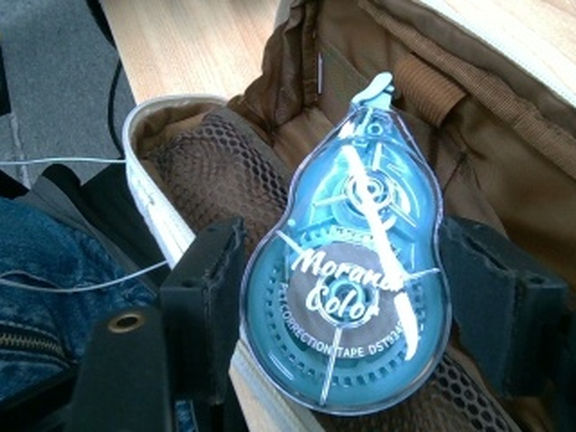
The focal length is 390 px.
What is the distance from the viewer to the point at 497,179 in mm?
138

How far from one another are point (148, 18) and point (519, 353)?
304mm

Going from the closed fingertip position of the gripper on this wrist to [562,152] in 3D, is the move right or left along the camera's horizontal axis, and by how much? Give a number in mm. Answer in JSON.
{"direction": "right", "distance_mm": 62}

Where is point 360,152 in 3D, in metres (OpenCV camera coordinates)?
(0.017, -0.014, 0.087)

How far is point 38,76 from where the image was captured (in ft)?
4.221

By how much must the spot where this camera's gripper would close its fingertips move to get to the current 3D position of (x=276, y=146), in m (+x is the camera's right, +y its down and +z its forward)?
(-0.021, -0.048, 0.113)

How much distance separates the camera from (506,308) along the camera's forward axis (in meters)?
0.068

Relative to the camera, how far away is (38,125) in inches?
48.47

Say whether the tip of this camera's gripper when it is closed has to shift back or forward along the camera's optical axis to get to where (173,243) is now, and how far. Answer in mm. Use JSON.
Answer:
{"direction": "forward", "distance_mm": 23}

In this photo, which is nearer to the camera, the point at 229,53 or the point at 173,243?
the point at 173,243

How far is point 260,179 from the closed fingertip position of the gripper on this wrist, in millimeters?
66

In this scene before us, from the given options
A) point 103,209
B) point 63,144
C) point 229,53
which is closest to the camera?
point 229,53

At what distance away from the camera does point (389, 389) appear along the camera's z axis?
0.077 meters

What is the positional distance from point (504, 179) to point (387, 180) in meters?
0.075

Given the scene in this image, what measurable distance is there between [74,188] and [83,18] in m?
1.251

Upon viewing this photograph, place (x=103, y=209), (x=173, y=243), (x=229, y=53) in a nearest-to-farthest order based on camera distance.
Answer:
(x=173, y=243), (x=229, y=53), (x=103, y=209)

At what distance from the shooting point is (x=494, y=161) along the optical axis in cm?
13.4

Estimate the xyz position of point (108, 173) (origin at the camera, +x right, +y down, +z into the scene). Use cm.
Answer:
(-14.8, -3.5, 33.0)

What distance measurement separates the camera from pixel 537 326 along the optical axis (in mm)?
65

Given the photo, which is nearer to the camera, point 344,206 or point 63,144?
point 344,206

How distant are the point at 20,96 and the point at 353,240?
60.13 inches

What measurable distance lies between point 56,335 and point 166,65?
0.179 m

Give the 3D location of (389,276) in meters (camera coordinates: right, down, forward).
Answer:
(0.021, 0.013, 0.081)

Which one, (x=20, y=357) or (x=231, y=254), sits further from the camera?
(x=20, y=357)

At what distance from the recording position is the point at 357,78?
0.171 metres

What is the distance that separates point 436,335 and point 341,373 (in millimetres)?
22

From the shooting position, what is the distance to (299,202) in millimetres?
86
